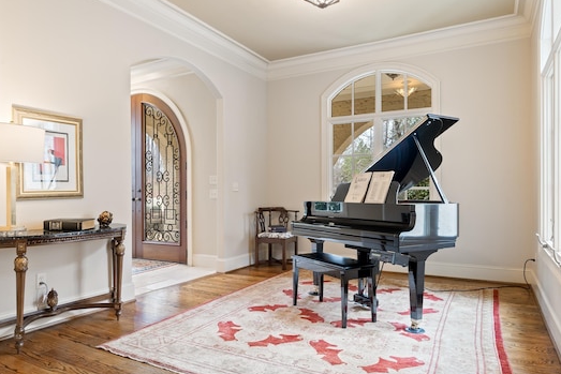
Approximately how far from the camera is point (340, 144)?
18.5 ft

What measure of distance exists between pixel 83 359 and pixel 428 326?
247 cm

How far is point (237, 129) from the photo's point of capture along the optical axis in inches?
214

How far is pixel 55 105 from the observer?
10.1 ft

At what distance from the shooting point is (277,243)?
5610mm

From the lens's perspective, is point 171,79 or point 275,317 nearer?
point 275,317

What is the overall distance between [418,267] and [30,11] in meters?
3.50

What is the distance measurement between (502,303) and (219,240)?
3.23 metres

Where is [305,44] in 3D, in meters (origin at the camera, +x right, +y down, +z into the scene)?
(0.32, -1.88, 5.25)

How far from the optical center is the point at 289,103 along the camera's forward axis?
594 centimetres

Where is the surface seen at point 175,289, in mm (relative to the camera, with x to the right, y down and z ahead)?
(-1123, 1098, 4157)

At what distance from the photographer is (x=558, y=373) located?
2303mm

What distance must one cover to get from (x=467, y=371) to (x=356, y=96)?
3952 millimetres

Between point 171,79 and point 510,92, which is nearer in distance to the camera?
point 510,92

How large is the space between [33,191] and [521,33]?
5.17 meters

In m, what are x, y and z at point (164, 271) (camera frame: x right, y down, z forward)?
(-1.54, 1.12, 5.16)

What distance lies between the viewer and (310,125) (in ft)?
19.0

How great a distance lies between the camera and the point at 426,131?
10.3 ft

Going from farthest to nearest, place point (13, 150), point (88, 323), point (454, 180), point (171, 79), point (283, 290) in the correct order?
point (171, 79)
point (454, 180)
point (283, 290)
point (88, 323)
point (13, 150)

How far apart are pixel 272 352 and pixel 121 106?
8.42 ft

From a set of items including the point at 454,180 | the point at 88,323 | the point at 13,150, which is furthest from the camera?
the point at 454,180

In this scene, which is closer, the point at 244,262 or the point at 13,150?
the point at 13,150

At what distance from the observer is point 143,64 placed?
553cm
